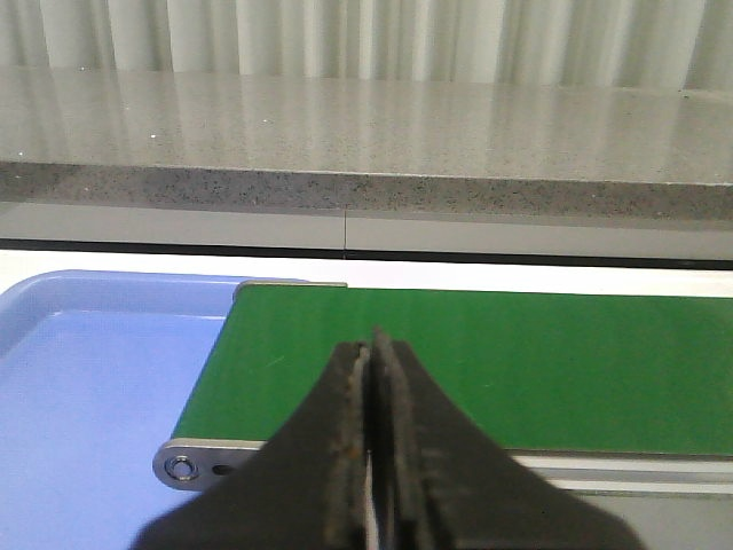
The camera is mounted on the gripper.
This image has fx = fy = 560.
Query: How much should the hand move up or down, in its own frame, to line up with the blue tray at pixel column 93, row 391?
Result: down 15.1 centimeters
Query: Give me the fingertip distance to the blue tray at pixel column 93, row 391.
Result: 33.2 centimeters
